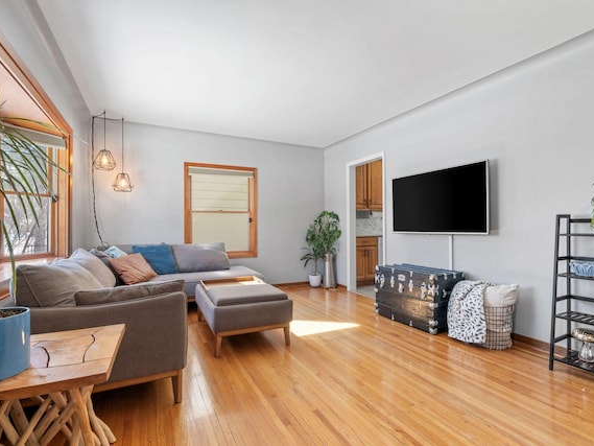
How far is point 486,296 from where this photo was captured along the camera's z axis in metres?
2.87

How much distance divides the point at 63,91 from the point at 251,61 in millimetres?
1901

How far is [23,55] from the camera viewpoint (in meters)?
2.08

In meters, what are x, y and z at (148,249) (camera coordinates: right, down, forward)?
(-2.02, 0.36, 4.31)

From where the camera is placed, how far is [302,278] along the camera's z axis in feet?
19.1

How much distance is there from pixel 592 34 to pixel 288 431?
353 cm

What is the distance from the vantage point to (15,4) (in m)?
1.95

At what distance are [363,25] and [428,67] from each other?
935 millimetres

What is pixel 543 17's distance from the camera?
2198mm

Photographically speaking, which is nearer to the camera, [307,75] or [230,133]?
[307,75]

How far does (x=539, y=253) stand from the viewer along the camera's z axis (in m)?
2.80

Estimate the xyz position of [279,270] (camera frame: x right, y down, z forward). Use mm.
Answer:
(-316, 835, 5618)

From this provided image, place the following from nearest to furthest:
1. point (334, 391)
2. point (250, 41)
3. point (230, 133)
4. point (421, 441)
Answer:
point (421, 441) → point (334, 391) → point (250, 41) → point (230, 133)

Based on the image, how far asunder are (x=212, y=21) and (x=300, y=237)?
3.99 metres

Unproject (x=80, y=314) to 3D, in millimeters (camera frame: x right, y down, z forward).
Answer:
(-1154, 490, 1686)

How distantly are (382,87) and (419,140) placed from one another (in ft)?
3.28

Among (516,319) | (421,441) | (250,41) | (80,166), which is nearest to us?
(421,441)

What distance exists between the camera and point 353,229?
5.32 metres

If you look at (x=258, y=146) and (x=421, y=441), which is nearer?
(x=421, y=441)

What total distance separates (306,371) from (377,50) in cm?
265

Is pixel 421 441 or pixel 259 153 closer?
pixel 421 441

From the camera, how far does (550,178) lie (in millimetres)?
2713

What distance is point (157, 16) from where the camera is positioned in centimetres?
221
